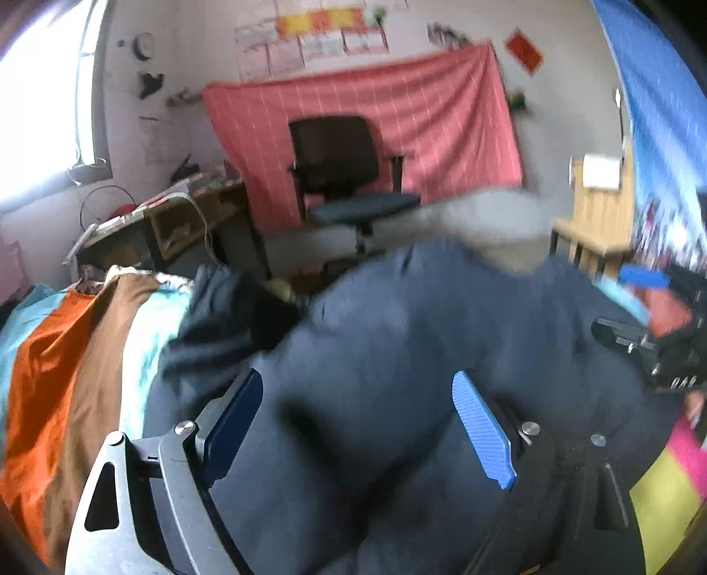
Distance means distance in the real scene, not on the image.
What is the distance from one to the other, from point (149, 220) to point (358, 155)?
111.2cm

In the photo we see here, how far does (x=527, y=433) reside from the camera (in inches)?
2.55

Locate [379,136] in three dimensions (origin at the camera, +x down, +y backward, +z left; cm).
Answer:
(-93.7, -138.5, -14.3)

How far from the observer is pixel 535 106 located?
4.215ft

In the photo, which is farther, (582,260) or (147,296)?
(582,260)

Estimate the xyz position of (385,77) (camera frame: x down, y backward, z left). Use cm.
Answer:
(-129.7, -120.4, -18.1)

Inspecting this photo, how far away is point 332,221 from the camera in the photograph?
105.5cm

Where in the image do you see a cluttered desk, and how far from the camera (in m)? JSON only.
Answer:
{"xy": [177, 217], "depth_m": 0.670}

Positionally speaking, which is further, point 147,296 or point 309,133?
point 309,133

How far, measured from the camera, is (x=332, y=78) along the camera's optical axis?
1178mm

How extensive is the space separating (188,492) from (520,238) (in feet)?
7.29

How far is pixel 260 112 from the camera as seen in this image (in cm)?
120.2

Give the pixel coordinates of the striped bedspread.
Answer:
[75, 354]

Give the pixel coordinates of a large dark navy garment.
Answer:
(420, 336)

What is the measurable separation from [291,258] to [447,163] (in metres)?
1.18

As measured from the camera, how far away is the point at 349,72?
3.842ft

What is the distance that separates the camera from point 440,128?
1394 millimetres

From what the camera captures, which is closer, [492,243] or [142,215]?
[142,215]

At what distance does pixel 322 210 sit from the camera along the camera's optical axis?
115.3 cm

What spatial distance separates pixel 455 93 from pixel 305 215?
1.26 m
